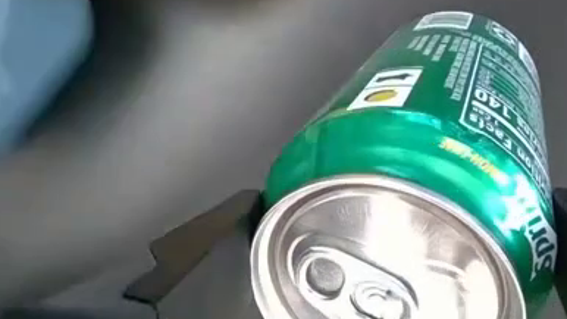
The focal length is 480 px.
(1) I want the depth gap: how far behind the green soda can at x=434, y=175 is the surface at x=397, y=27 (inches)? Roughly is fine.
Solution: 9
(2) Distance of the green soda can at x=434, y=175 relative to the surface at x=118, y=62 (inches)? Roughly is fine.
Solution: 12
(3) Work out how far the surface at x=187, y=159 is from the camera's viewpoint. In inches, please. Roughly is fine.
Solution: 14
(4) What's the z-distance of the surface at x=178, y=144 from the camera (inches)? Roughly is fine.
Solution: 14
